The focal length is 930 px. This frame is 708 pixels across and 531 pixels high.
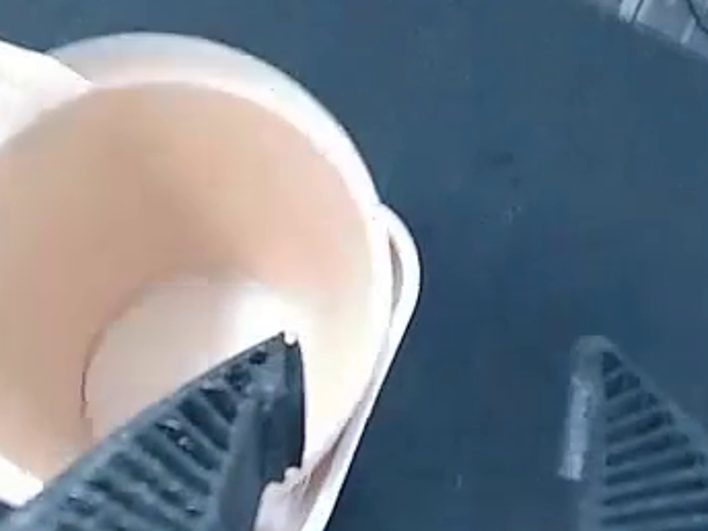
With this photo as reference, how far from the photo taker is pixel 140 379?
0.31m

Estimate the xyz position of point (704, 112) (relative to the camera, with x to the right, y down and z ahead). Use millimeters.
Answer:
(140, -61, 370)

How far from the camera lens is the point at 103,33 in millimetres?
345

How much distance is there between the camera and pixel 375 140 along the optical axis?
350mm

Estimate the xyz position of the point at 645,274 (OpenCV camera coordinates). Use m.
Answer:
(0.109, 0.003, 0.351)

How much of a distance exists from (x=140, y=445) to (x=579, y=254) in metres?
0.27

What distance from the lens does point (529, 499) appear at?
326 millimetres

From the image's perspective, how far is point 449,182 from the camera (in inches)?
13.78

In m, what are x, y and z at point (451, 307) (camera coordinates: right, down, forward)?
(0.035, 0.015, 0.338)

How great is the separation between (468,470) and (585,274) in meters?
0.08

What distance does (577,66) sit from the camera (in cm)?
36.8

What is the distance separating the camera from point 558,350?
1.114 ft

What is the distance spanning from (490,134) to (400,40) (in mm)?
52

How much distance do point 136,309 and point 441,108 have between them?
0.14m

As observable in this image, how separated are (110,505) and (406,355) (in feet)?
0.79

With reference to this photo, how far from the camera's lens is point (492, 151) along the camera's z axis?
1.165ft

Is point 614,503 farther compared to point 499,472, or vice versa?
point 499,472

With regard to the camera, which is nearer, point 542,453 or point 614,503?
point 614,503

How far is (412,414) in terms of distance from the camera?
12.89 inches

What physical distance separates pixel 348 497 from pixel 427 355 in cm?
5.5
